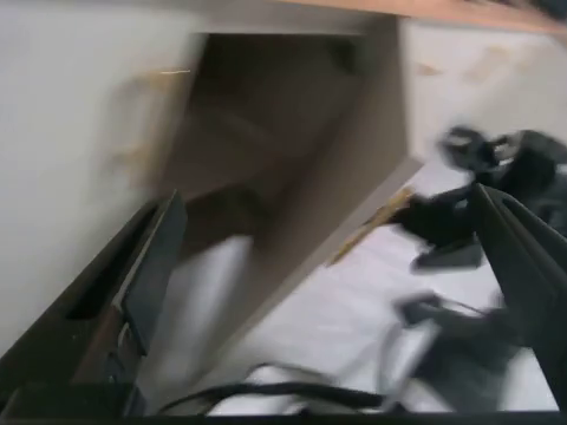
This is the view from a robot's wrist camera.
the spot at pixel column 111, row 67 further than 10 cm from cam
Yep.

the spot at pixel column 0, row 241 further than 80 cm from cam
Nope.

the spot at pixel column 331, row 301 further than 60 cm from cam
Yep.

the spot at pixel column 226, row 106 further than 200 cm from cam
Nope.

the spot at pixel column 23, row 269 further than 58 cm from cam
Nope.

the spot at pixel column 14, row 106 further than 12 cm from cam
Yep.

